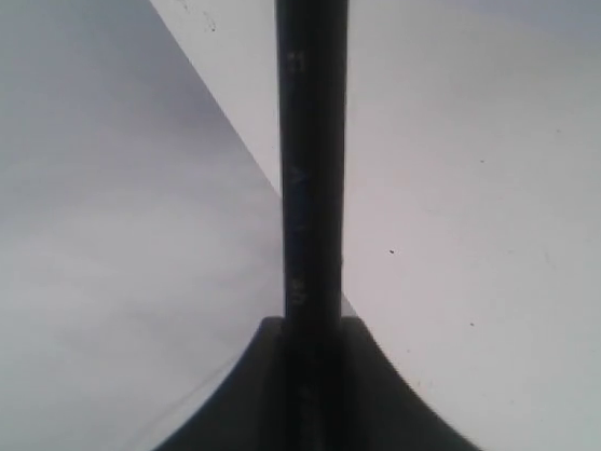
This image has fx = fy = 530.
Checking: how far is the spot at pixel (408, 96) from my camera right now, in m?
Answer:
0.195 meters
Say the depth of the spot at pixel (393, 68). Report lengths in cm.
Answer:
19.4 centimeters
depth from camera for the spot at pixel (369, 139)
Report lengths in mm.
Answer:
224 millimeters
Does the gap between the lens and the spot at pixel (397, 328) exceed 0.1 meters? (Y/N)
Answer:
Y
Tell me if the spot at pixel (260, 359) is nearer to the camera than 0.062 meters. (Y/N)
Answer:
N
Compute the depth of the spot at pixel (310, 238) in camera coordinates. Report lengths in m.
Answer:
0.093 meters
